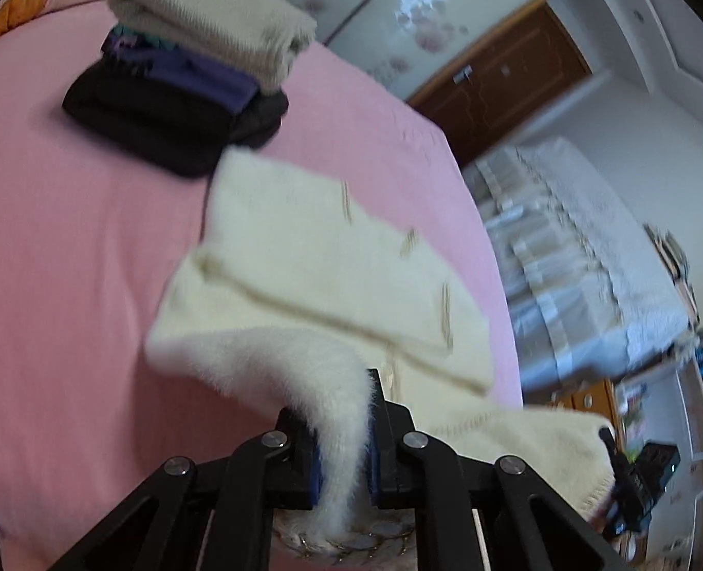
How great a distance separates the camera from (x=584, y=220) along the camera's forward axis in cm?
128.3

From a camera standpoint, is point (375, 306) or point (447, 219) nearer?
point (375, 306)

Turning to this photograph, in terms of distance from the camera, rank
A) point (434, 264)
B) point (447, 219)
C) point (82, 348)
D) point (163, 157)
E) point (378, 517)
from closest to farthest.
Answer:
point (378, 517) → point (82, 348) → point (163, 157) → point (434, 264) → point (447, 219)

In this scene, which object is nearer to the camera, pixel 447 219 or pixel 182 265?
pixel 182 265

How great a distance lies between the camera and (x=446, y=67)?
178.1 cm

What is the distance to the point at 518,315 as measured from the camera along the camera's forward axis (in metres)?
1.280

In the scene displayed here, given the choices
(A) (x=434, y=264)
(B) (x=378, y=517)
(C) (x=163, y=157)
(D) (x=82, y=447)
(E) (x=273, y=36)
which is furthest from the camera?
(A) (x=434, y=264)

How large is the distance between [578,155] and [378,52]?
1491 mm

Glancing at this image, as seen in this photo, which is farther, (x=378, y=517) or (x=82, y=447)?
(x=82, y=447)

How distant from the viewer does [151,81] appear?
27.3 centimetres

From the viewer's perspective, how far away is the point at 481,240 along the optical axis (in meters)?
0.948

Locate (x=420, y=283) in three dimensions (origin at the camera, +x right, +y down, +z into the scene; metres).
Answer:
(0.120, -0.005, 0.545)

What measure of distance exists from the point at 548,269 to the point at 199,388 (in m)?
1.425

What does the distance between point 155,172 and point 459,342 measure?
1.791ft

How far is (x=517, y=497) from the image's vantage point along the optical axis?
0.053m

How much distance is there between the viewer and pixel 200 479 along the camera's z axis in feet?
0.205

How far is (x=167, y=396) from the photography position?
23.1 cm

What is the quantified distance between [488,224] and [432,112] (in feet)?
5.552

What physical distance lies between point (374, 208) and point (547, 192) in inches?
56.02

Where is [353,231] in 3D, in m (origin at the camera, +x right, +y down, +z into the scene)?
(0.003, -0.085, 0.497)

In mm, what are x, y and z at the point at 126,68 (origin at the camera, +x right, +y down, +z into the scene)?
(-275, -281, 252)

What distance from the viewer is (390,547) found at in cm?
7.1

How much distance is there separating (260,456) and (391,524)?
0.043m
